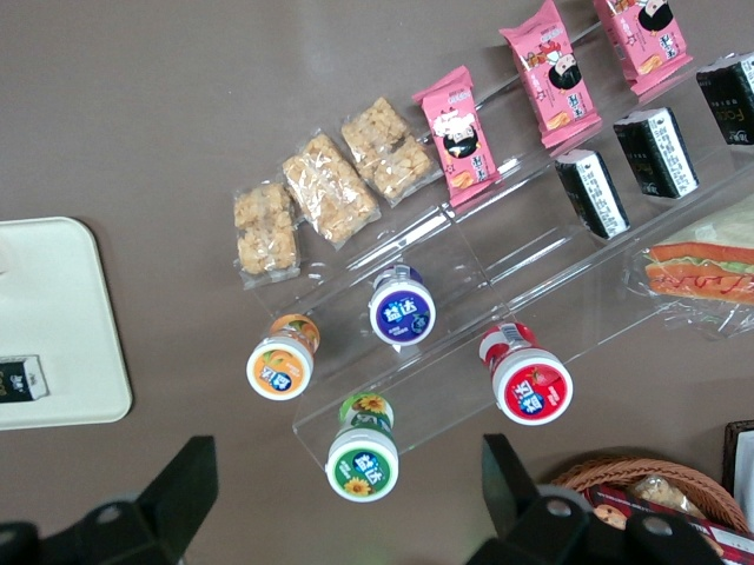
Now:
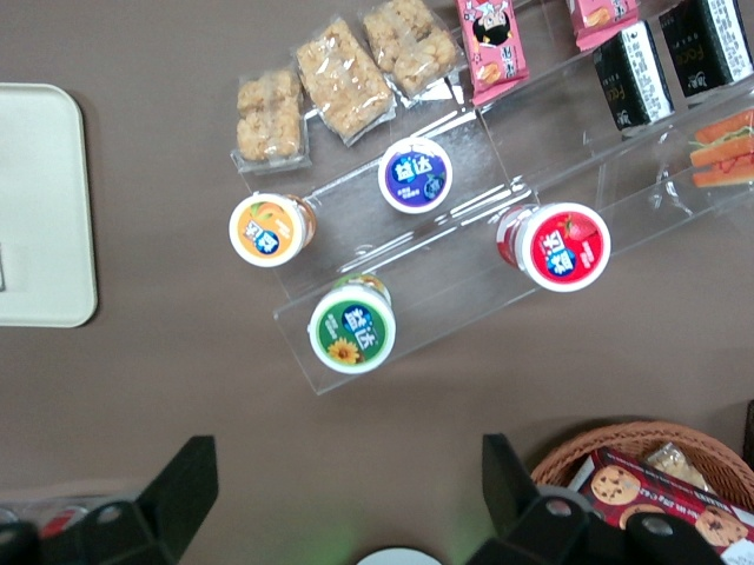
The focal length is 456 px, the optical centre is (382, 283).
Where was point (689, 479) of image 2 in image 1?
[673, 501]
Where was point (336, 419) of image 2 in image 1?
hidden
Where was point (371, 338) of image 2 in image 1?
[379, 475]
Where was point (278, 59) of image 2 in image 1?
[266, 172]
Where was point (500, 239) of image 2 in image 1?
[482, 356]
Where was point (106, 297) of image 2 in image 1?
[139, 391]
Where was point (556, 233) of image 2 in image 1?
[525, 382]
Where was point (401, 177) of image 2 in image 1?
[390, 318]
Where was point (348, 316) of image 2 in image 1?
[357, 460]
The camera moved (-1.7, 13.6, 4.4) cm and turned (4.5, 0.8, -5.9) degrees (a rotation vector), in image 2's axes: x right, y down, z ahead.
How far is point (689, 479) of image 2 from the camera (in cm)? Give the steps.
Same point in image 1: (673, 501)
Lens distortion: small
Corrected for the turn = (673, 501) rotated by (-4.5, -0.8, 5.9) degrees = (650, 575)
Parallax in y = 575 - 479 = 96 px
Pixels from centre = 575 - 283 = 292 px
Depth = (focal length * move down - pixels from centre * move ahead) / parallax = (456 * 13.6 - 292 * 4.4) / 96 = (6201.6 - 1284.8) / 96 = 4916.8 / 96 = 51.2 cm
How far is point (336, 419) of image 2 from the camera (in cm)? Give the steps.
Same point in image 1: hidden, so can't triangulate
Depth ~ 54.6 cm
